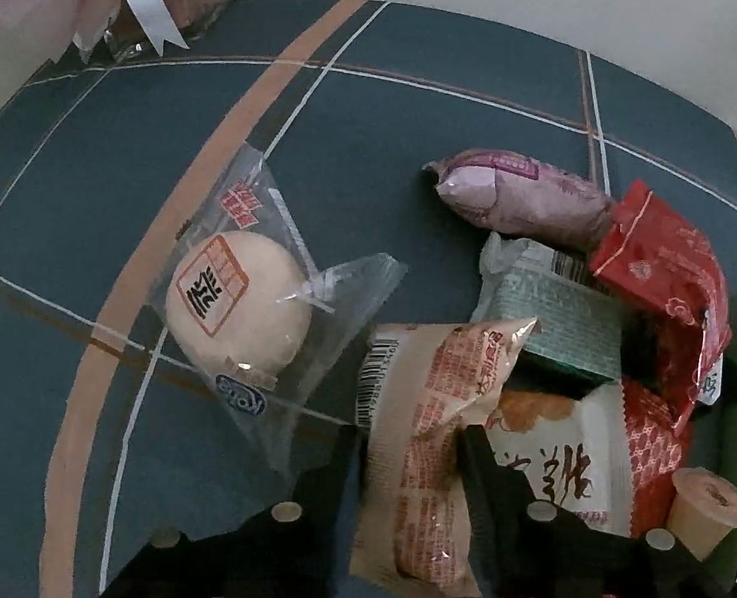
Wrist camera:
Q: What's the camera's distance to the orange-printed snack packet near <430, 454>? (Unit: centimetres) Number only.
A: 11.2
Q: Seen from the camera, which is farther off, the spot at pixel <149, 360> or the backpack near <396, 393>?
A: Not in view.
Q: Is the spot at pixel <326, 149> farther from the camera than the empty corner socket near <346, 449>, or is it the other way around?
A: Not in the image.
